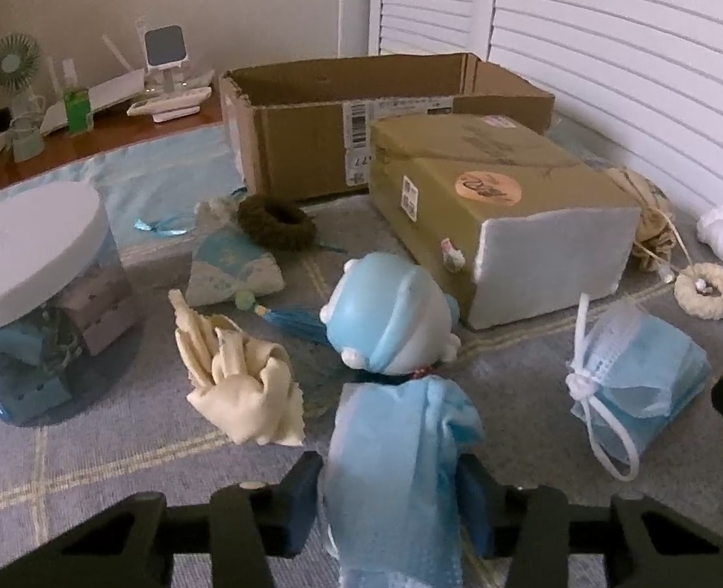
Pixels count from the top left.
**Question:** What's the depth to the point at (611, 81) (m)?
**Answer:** ~0.39 meters

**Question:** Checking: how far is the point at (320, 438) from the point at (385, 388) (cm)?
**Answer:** ~4 centimeters

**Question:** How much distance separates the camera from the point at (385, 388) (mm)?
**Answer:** ~146 millimeters

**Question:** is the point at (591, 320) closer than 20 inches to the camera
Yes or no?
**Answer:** yes

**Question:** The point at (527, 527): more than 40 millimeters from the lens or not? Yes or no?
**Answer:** yes

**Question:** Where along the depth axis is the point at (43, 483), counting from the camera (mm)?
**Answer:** ~154 millimeters

